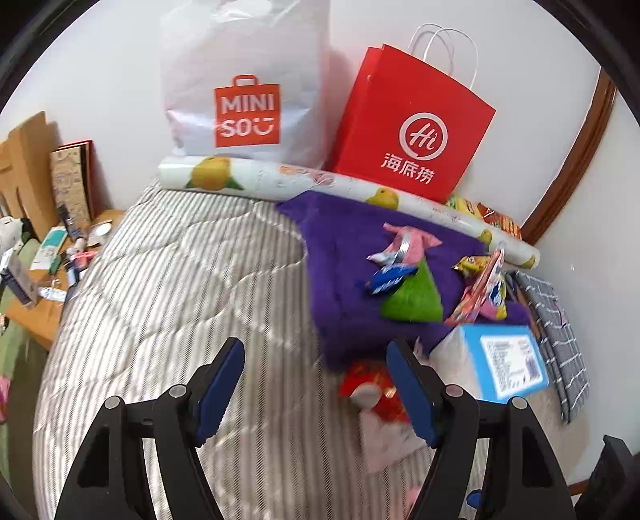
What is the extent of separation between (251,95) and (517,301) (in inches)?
22.56

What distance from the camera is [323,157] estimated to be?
365mm

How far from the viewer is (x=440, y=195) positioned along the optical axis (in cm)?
39.4

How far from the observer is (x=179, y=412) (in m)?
0.061

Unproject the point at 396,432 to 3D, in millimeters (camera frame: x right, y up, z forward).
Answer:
(64, -122, 160)

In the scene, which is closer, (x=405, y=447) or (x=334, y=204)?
(x=405, y=447)

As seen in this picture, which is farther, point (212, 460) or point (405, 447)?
point (405, 447)

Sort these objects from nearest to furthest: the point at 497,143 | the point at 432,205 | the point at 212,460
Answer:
1. the point at 212,460
2. the point at 432,205
3. the point at 497,143

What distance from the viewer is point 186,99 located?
23.1 cm

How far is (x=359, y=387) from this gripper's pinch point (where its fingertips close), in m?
0.063

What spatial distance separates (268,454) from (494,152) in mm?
681

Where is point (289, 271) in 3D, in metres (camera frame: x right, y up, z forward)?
(-0.028, 0.007, 0.260)

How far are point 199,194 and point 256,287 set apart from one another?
0.588 feet

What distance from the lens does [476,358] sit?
0.560 feet

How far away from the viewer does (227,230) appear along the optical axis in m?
0.276

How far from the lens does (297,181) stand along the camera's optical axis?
12.03 inches

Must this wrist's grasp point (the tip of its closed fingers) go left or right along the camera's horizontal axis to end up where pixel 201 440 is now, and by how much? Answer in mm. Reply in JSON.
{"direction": "left", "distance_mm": 35}

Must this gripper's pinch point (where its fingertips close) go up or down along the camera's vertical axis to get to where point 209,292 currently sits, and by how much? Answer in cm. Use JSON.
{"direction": "up", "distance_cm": 2.2}

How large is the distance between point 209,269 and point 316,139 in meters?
0.236

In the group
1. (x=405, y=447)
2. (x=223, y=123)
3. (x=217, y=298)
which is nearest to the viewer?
(x=405, y=447)

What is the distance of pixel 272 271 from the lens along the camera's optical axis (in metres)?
0.255

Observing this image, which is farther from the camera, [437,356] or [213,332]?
[437,356]

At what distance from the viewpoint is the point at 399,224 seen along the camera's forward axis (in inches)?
13.88

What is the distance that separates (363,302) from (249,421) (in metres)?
0.158

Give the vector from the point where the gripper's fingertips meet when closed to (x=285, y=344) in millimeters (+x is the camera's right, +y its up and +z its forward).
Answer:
(-25, -21, 73)

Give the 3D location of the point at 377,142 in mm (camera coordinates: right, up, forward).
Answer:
(95, 206, 327)

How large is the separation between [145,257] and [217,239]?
8.6 cm
